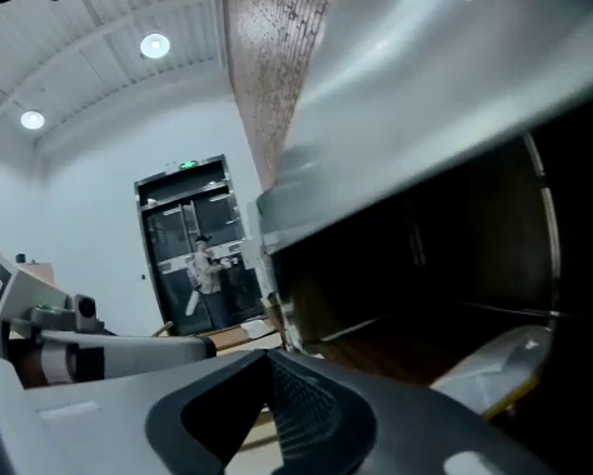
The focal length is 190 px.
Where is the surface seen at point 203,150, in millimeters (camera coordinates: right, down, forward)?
(-1758, -1734, 3275)

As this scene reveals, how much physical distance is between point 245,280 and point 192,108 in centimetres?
381.2

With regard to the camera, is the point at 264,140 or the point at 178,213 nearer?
the point at 264,140

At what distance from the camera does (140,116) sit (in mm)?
2996

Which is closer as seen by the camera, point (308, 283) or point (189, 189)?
point (308, 283)

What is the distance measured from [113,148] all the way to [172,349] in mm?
5065

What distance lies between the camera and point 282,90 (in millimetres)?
1308

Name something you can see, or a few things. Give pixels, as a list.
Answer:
- slipper (496, 364)

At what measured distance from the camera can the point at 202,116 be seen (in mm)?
3338

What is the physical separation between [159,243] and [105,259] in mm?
1168

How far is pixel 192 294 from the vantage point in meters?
3.019

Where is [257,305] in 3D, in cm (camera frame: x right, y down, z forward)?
(-70.7, 124.4, 324.4)

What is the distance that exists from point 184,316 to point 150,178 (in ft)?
9.021

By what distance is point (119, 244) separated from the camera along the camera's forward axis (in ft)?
8.673

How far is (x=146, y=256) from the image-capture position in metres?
2.773

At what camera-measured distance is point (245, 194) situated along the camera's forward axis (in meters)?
3.390

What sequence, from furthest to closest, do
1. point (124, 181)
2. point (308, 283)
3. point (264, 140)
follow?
point (124, 181) → point (264, 140) → point (308, 283)

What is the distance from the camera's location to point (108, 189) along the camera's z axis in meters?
2.680
